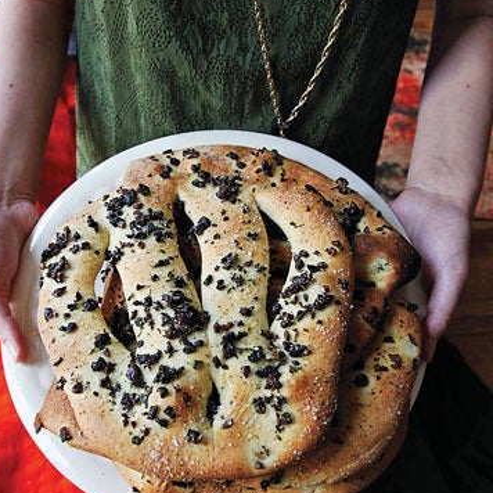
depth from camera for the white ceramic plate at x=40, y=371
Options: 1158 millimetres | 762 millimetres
762 millimetres
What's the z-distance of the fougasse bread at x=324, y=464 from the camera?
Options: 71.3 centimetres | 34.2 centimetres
71.3 centimetres
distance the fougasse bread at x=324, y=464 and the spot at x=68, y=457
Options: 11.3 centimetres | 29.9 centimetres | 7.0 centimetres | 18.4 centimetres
18.4 centimetres
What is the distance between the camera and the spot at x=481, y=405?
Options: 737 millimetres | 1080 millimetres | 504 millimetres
1080 millimetres
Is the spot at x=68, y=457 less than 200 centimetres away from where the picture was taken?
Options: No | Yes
Yes
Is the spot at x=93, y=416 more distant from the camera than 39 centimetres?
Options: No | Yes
Yes
